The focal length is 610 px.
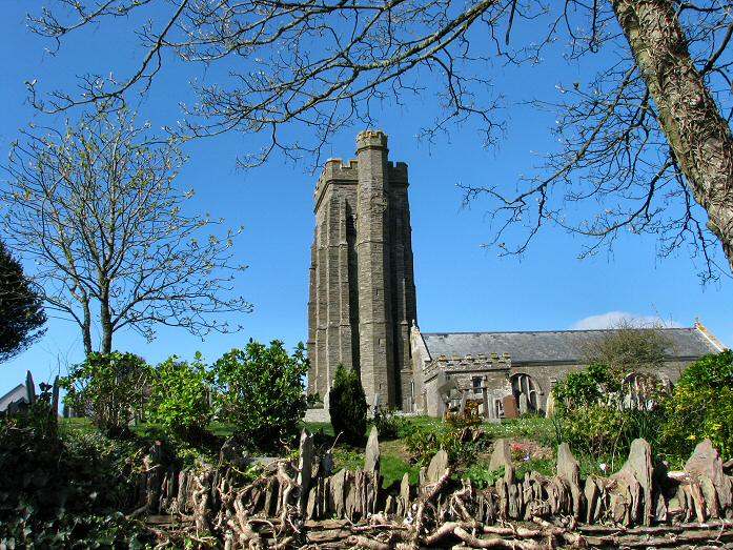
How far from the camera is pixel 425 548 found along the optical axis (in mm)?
5666

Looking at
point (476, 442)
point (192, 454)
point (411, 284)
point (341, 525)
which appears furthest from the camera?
point (411, 284)

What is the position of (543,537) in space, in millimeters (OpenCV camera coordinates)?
(1670, 2485, 5739)

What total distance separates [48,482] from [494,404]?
16.8 m

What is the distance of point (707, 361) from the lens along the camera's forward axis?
382 inches

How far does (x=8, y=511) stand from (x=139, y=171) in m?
9.02

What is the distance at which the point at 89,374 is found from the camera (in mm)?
10623

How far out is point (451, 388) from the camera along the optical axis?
18.6m

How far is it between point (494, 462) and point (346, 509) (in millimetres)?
1950

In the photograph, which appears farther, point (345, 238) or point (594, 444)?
point (345, 238)

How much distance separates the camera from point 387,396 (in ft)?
118

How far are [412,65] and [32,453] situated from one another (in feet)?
17.4

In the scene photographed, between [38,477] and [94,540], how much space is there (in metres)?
0.84

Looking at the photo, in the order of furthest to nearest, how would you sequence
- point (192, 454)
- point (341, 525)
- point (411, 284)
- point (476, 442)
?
point (411, 284) > point (476, 442) > point (192, 454) > point (341, 525)

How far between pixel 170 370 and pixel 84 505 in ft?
18.7

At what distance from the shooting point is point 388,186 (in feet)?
138

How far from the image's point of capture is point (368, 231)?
4065 cm

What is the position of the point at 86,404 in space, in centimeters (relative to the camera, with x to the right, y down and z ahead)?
(-491, 227, 1065)

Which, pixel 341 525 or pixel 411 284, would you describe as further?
pixel 411 284

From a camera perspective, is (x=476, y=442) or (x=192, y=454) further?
(x=476, y=442)

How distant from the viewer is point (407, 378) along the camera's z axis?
37.6m

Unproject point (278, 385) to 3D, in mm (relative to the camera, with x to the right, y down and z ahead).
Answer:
(-1700, 2125, 11691)

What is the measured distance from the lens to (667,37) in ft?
15.5
